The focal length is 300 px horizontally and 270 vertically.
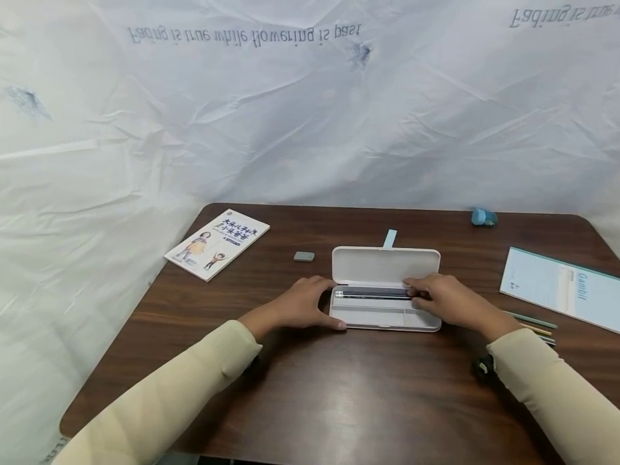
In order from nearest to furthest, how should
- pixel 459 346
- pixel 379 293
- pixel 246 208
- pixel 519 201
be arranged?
pixel 459 346 < pixel 379 293 < pixel 519 201 < pixel 246 208

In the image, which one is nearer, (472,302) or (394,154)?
(472,302)

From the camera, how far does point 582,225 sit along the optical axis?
0.693m

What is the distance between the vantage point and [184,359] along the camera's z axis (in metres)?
0.400

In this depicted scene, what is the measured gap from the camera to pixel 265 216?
32.91 inches

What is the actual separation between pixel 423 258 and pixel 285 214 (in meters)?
0.418

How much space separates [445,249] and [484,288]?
0.413ft

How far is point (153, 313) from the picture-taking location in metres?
0.614

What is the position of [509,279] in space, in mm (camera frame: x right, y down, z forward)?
(405, 105, 581)

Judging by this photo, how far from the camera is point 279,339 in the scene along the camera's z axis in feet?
1.813

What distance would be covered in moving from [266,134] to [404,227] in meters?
0.402

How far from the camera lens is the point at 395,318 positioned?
0.541 metres

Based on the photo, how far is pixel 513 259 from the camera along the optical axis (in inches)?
24.20

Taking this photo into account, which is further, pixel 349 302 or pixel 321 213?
pixel 321 213

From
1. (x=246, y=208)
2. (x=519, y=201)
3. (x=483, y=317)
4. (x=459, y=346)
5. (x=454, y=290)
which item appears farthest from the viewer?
(x=246, y=208)

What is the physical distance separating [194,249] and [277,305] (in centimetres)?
33.8

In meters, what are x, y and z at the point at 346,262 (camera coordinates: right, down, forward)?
(0.072, 0.065, 0.578)

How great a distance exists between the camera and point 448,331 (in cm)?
51.9

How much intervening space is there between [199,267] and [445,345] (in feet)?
1.733

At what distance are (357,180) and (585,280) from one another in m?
0.521

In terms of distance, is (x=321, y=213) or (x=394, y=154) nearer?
(x=394, y=154)

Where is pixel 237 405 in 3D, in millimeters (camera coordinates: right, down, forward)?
(-113, 301, 481)

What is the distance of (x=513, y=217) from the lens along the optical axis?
0.708m
